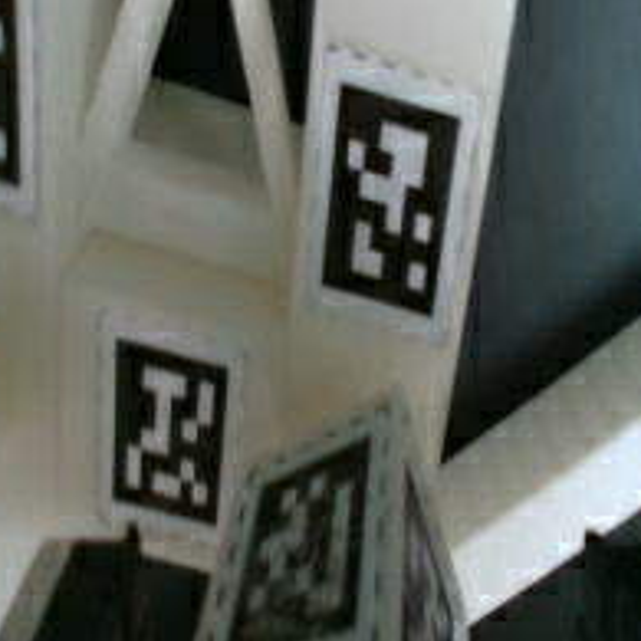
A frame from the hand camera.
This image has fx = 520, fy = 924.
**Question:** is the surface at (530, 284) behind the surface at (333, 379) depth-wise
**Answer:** Yes.

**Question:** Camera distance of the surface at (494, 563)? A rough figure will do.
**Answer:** It's 19 cm away.

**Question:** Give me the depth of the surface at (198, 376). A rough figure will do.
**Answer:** About 9 cm from the camera.

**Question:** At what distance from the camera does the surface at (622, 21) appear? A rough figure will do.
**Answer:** Somewhere near 17 cm.

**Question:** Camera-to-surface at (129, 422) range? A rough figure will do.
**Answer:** Somewhere near 10 cm.

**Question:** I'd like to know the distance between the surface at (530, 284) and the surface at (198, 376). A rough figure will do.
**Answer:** My estimate is 14 cm.

